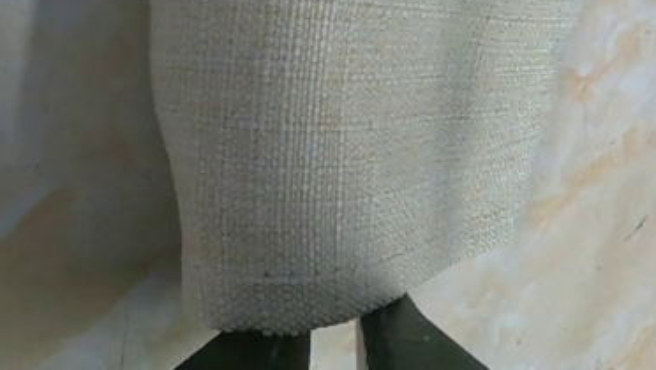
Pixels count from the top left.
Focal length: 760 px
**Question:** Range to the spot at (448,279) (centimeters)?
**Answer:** 18.6 centimeters

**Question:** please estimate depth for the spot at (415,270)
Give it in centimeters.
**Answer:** 12.4 centimeters

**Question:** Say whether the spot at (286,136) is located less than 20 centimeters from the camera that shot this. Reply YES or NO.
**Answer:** YES

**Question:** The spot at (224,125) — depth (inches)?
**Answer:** 4.1 inches

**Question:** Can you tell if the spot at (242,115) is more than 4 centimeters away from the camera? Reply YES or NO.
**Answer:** YES

